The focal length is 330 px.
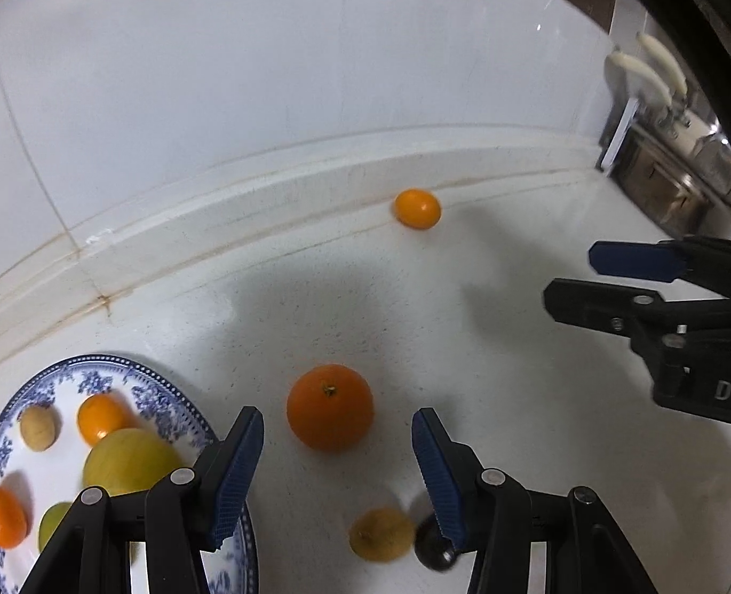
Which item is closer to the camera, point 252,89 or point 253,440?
point 253,440

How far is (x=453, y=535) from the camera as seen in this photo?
0.06 meters

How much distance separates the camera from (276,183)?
0.22 m

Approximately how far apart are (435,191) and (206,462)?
29.2 centimetres

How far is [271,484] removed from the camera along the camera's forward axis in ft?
0.44

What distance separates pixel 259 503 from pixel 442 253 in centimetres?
20.8

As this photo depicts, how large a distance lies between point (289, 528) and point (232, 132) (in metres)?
0.23

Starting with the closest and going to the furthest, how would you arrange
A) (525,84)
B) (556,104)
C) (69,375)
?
(69,375) < (525,84) < (556,104)

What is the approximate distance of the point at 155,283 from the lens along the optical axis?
0.20 metres

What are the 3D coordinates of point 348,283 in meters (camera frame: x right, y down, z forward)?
(-0.011, -0.009, 0.218)

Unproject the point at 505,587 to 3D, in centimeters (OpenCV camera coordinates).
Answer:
(2.7, 5.1, 3.8)

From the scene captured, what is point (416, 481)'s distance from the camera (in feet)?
0.46

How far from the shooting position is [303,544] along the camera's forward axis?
116mm

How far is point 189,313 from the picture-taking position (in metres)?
0.19

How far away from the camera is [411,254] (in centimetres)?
24.2

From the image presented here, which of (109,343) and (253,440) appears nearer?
(253,440)

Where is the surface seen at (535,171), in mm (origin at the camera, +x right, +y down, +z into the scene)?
(226, -169, 369)

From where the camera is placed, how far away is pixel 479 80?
243mm

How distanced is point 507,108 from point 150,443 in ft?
1.32

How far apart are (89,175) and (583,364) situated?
0.35 meters

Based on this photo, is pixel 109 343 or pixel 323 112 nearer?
pixel 109 343

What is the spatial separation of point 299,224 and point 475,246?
0.14 m

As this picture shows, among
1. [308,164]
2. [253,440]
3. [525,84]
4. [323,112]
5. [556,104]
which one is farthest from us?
[556,104]
